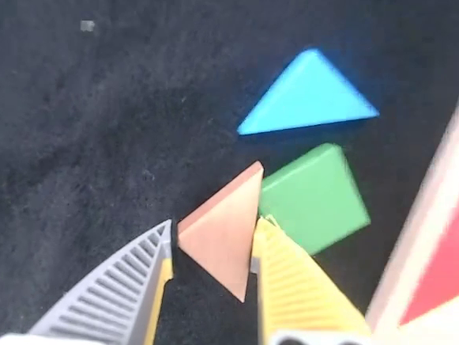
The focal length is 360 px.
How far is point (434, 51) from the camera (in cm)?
13.2
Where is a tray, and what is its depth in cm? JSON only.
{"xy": [421, 253], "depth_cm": 15.1}
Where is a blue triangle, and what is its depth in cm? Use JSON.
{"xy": [310, 96], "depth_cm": 12.6}
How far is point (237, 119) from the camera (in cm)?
13.2
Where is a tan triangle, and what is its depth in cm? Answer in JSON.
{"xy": [221, 241], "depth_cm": 12.1}
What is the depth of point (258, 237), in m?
0.119
